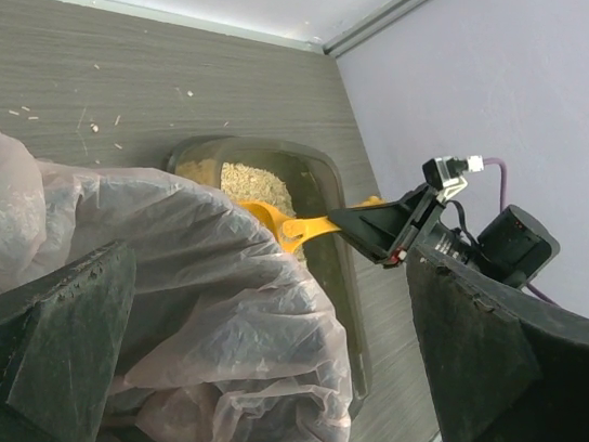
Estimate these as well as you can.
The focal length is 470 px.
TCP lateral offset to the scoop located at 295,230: right: 2.2 centimeters
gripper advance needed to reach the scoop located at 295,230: 20.8 centimeters
